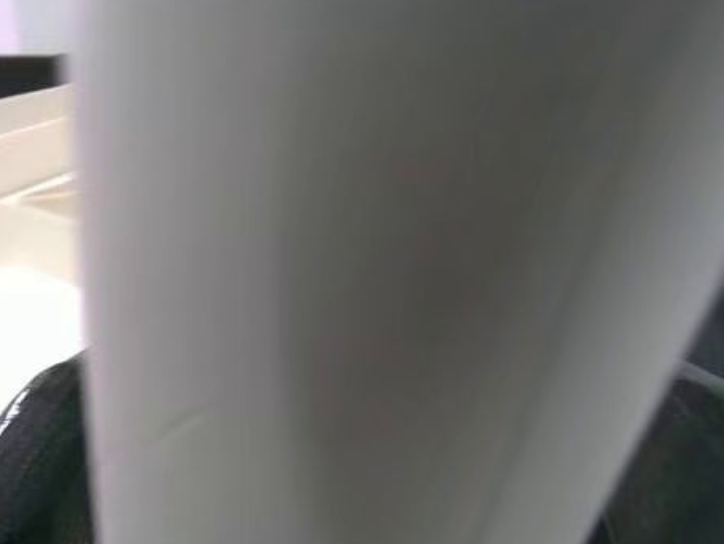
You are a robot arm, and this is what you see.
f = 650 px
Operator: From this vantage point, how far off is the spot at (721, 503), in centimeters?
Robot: around 6.8 centimeters
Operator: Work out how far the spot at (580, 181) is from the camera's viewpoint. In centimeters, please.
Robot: around 6.3 centimeters
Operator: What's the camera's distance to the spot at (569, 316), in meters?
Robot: around 0.069 meters
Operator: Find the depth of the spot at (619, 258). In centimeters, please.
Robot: around 7.3 centimeters
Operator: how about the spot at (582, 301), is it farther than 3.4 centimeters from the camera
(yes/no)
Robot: yes
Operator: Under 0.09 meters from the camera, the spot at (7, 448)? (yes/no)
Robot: yes
